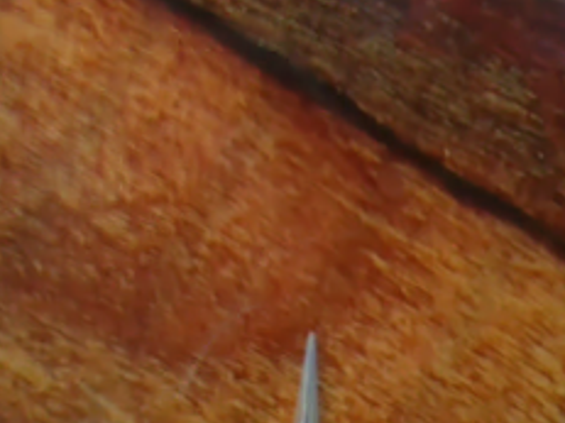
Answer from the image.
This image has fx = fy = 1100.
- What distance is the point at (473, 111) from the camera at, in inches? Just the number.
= 12.3
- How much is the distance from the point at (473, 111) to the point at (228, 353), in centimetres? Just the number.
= 9.7
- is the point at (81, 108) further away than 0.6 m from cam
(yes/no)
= No
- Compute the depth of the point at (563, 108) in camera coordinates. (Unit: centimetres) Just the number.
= 31.2
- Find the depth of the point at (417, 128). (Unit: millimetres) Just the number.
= 312
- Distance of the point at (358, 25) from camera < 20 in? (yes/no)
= Yes
